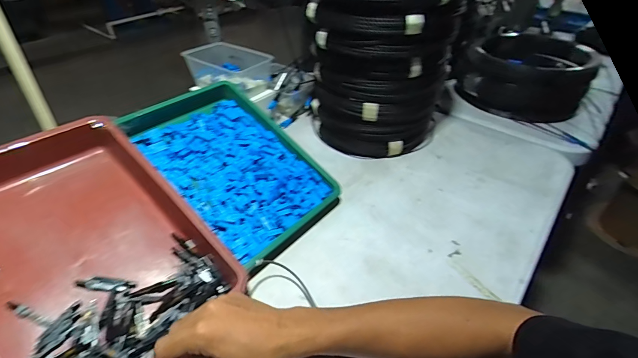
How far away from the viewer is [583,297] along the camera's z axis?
1254 mm

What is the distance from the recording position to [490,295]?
0.460 meters

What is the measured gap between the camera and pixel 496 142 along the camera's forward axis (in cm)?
75.2

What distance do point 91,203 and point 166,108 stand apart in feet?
0.663

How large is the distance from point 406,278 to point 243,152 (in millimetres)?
338

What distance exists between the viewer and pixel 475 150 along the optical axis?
28.25 inches

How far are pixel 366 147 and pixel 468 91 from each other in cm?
37.8

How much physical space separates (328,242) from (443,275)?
0.176m

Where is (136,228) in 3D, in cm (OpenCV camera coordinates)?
(-25.9, 7.0, 48.6)

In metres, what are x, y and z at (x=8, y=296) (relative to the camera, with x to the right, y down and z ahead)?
(-0.354, 0.135, 0.392)

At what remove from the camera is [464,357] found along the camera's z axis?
0.323m

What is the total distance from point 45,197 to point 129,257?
149 millimetres

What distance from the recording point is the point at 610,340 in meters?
0.265

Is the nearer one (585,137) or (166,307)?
(166,307)

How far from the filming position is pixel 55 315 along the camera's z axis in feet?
1.293

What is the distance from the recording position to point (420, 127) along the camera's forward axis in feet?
2.483

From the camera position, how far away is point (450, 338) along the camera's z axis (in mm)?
320

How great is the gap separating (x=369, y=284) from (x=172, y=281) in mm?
266

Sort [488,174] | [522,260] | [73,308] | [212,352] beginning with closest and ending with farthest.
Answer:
[212,352]
[73,308]
[522,260]
[488,174]

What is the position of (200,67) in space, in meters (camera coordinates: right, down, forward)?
(-0.253, -0.240, 0.734)

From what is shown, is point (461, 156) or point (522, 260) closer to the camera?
point (522, 260)

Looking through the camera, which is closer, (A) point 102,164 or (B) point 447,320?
(B) point 447,320

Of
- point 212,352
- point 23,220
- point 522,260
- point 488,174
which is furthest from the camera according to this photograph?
point 488,174
